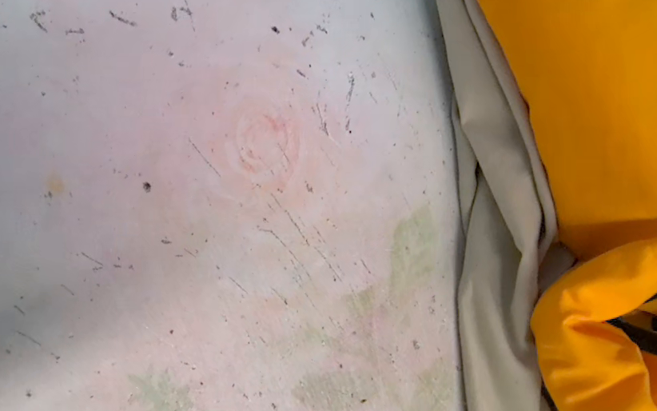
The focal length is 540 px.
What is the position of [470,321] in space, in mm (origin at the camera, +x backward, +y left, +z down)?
(-286, -72, 58)

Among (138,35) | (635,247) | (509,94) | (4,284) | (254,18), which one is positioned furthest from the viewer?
(509,94)

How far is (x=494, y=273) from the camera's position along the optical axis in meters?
0.30

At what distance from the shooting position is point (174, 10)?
0.22m

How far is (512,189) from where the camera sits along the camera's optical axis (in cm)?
29.4

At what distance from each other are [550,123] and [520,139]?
15mm

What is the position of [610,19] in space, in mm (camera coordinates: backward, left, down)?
(-282, -123, -74)

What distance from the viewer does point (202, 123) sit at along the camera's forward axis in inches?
8.59

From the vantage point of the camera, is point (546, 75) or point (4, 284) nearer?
point (4, 284)

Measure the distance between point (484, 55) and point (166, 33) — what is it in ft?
0.55

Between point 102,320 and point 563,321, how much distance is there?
0.694ft

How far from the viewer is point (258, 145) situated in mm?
232

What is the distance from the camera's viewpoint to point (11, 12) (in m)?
0.18

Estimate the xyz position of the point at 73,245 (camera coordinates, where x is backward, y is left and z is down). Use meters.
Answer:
(-0.175, 0.088, 0.013)

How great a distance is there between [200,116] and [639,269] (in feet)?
0.68

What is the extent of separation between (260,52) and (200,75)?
0.109 feet

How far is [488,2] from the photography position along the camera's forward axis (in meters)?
0.30

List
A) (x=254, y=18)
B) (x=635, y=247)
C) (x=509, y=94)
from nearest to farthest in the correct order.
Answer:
(x=254, y=18), (x=635, y=247), (x=509, y=94)

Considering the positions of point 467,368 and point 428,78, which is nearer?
point 467,368

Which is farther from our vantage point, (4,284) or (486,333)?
(486,333)

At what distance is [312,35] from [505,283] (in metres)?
0.15

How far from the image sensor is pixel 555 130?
29.5 cm

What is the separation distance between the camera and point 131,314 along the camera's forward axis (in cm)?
18.1
